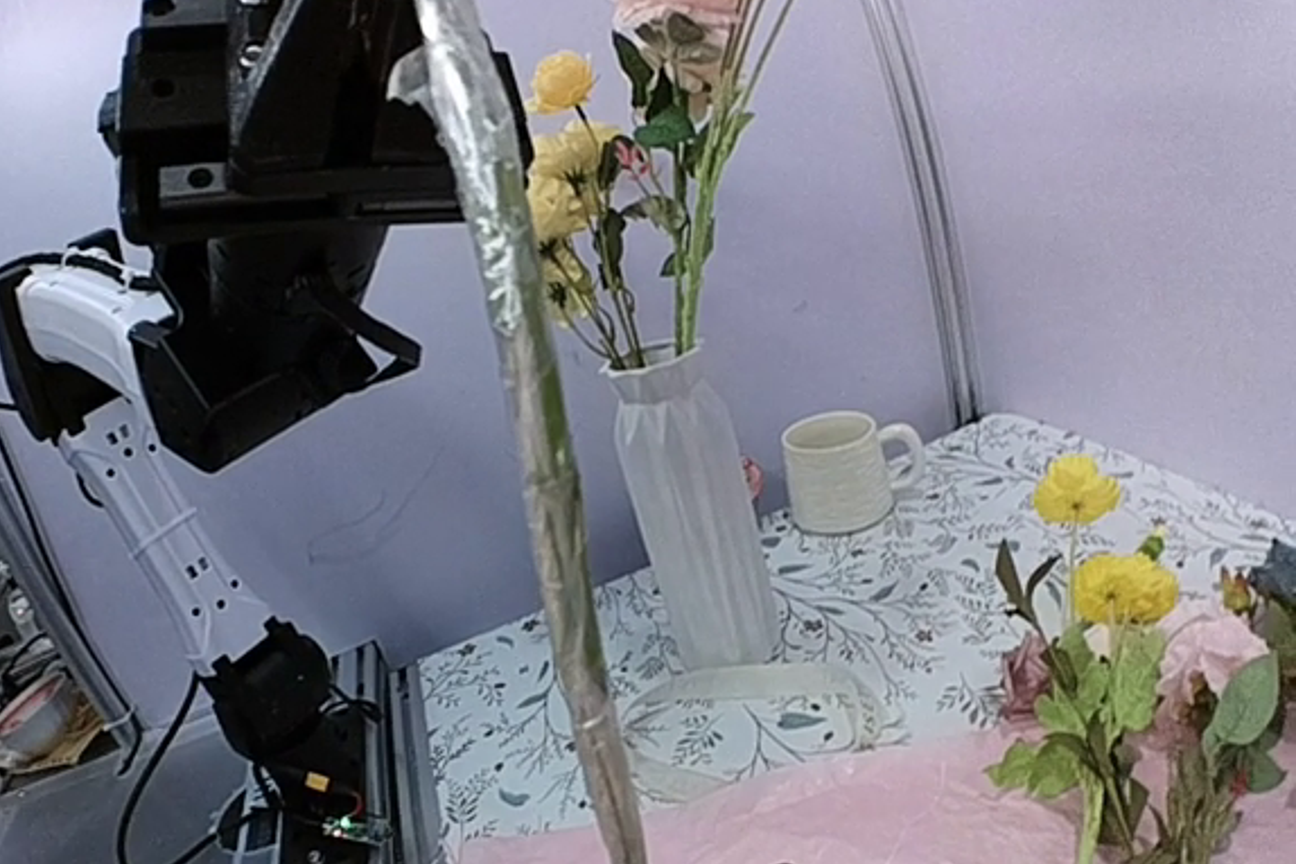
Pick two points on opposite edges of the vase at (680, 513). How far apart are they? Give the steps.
Physical size ≈ 7.4 cm
Edge pixels: (641, 524), (747, 495)
Apparent size = sqrt((747 - 641)^2 + (524 - 495)^2) = 110 px
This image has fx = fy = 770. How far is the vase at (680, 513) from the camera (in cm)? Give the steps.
Depth = focal length * physical size / apparent size = 770 * 7.4 / 110 = 51.8 cm
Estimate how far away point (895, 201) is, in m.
0.748
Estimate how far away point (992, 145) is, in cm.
63.4
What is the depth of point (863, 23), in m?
0.670
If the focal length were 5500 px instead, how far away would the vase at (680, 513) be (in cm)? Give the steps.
Depth = focal length * physical size / apparent size = 5500 * 7.4 / 110 = 370.0 cm
